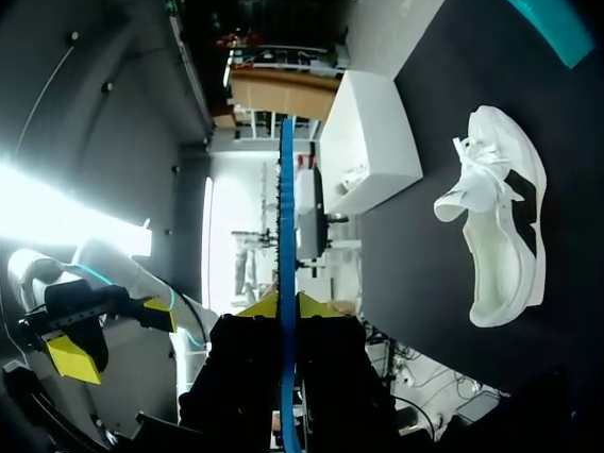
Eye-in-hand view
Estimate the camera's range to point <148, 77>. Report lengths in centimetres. 225.6 cm
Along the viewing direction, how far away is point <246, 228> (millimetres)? 4552 mm
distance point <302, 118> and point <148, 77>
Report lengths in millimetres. 3491 mm
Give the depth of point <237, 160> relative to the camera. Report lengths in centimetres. 480.8 cm
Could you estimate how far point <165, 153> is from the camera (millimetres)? 3713 mm
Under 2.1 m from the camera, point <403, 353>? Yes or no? yes
